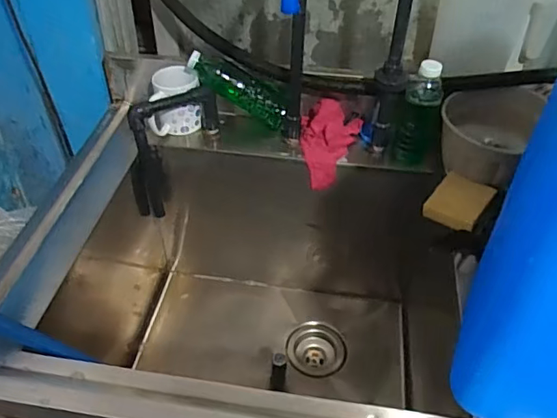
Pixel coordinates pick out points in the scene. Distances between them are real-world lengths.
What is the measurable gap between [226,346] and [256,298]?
13.1cm

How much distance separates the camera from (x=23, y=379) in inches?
23.14

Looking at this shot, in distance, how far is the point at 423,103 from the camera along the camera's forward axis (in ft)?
2.65

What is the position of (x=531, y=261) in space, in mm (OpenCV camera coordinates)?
(193, 40, 394)

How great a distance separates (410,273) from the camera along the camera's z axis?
1.02m

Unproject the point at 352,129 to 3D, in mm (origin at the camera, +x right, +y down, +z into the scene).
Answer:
(131, -140, 910)

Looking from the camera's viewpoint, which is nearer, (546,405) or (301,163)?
(546,405)

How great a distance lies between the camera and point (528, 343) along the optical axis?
0.43 m

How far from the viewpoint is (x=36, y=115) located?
1.03 m

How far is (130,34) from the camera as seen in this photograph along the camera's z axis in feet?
3.40

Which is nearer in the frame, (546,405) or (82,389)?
(546,405)

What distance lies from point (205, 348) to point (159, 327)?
0.10 metres

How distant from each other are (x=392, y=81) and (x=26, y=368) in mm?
642

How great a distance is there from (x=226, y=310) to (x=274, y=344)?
0.13 m

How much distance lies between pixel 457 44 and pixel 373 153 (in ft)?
0.73

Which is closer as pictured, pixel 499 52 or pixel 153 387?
pixel 153 387

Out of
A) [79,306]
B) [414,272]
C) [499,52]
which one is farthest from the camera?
[414,272]

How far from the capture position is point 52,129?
1.08 metres

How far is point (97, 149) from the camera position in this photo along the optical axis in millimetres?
908

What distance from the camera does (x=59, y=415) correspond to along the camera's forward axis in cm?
75.3

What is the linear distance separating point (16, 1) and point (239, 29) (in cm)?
41.1

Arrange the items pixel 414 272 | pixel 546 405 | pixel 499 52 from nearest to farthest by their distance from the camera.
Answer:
pixel 546 405
pixel 499 52
pixel 414 272

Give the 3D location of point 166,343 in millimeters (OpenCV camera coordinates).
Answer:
(-220, 264, 1007)
